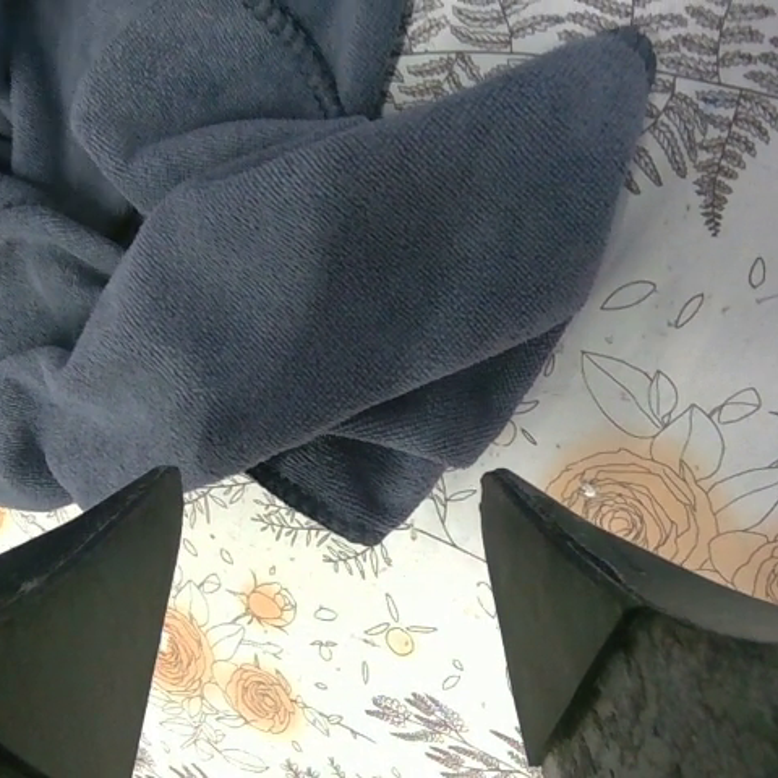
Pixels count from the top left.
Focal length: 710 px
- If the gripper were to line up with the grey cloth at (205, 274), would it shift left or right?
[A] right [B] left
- B
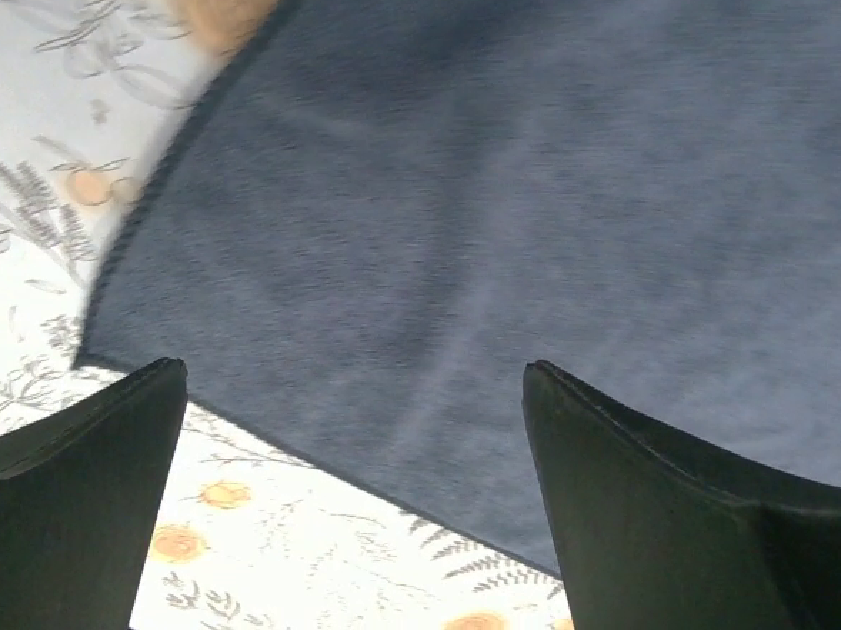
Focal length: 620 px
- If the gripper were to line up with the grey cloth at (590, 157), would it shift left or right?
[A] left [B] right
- B
